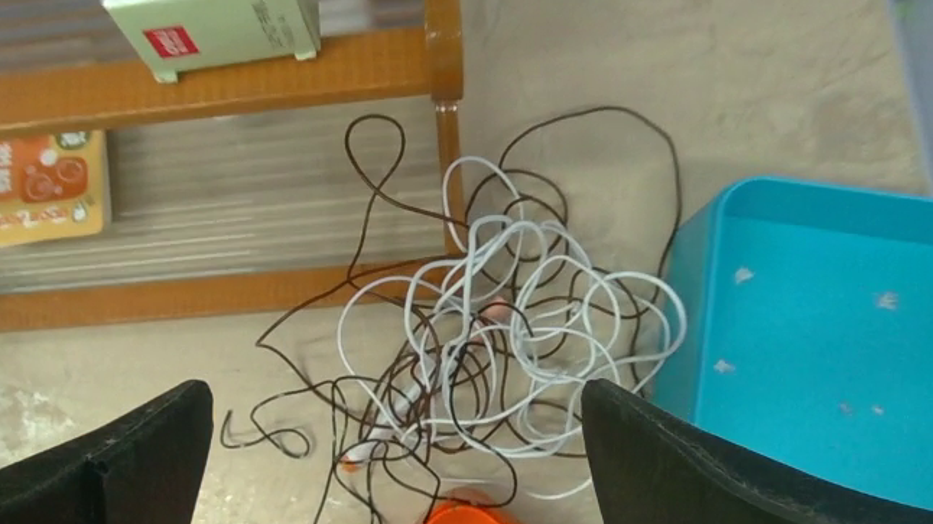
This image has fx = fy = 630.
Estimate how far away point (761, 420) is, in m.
0.319
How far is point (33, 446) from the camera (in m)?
0.357
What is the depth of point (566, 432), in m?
0.327
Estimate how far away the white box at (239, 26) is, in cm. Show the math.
True size ≈ 5.7 cm
Edges: (119, 26), (318, 26)
Size in pixels = 318 − 119 = 199 px
Depth = focal length × true size / size in pixels = 630 × 5.7 / 199 = 18.0 cm
